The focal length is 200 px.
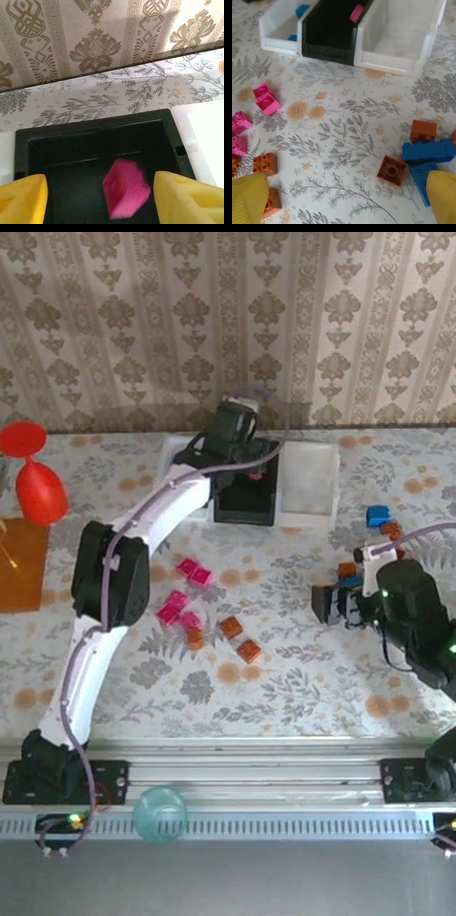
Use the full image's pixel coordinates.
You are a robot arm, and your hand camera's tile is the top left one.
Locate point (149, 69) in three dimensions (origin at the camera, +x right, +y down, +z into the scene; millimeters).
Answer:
(52, -60, 278)

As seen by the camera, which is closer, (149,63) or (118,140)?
(118,140)

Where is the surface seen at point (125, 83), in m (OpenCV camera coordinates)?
(0.017, -0.038, 0.264)

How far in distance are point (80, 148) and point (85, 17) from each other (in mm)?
139

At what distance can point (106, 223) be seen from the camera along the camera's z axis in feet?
0.597

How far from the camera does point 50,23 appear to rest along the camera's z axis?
0.200 meters

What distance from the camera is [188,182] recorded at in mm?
80

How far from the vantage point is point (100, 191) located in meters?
0.195

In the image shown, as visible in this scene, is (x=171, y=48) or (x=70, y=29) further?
(x=171, y=48)

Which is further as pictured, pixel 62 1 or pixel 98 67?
pixel 98 67

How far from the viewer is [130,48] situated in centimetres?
27.2

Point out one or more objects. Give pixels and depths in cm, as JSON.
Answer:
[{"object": "small magenta plastic brick", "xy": [125, 187], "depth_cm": 16.1}, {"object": "black rectangular plastic bin", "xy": [90, 125], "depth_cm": 14.7}]

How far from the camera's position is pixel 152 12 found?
0.230m

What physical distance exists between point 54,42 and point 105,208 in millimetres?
188

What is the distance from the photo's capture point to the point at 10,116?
0.751 feet

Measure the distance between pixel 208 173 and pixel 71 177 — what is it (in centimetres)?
12.6

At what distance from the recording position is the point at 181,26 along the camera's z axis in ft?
0.875

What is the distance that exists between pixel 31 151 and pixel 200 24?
0.884 feet
